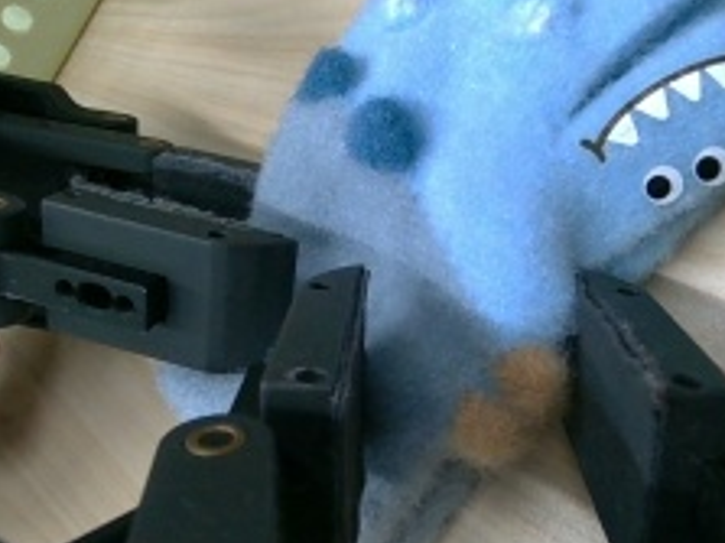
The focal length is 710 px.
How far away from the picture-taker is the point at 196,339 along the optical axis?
0.371 ft

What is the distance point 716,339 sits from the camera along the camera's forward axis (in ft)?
0.320

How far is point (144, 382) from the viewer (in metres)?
0.175

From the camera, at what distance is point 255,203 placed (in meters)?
0.134

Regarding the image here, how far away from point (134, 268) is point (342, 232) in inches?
1.38

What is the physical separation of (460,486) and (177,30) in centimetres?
17.9

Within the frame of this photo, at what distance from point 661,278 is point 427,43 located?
5.8 centimetres

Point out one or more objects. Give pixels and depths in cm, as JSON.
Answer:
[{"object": "glove", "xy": [521, 141], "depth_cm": 11.2}]

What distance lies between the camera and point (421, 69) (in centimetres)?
12.6

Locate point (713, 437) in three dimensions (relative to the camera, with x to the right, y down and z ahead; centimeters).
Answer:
(3.3, 1.6, 6.5)

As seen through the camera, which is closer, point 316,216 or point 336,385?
point 336,385

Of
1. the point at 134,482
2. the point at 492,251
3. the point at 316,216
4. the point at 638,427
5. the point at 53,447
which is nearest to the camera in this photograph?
the point at 638,427

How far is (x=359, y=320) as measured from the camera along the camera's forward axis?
8.7 centimetres

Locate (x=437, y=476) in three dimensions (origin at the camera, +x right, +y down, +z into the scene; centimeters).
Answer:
(1.2, 3.2, 10.9)

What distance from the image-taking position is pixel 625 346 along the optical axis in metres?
0.074

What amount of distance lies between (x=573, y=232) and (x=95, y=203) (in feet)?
0.248

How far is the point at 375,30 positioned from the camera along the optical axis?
0.134 meters

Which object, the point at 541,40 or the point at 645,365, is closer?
the point at 645,365
